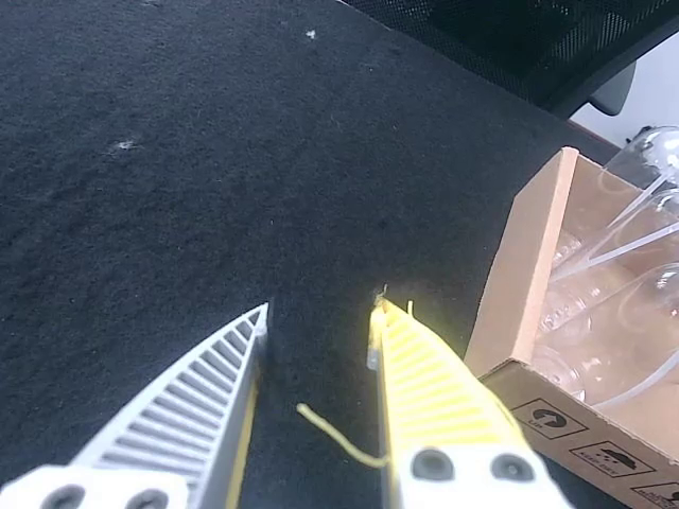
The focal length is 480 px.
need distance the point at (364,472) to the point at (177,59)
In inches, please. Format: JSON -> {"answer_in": 9.9}
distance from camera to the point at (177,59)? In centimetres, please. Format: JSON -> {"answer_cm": 29.4}
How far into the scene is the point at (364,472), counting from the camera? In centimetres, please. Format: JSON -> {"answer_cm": 19.4}
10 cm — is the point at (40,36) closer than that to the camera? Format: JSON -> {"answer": false}
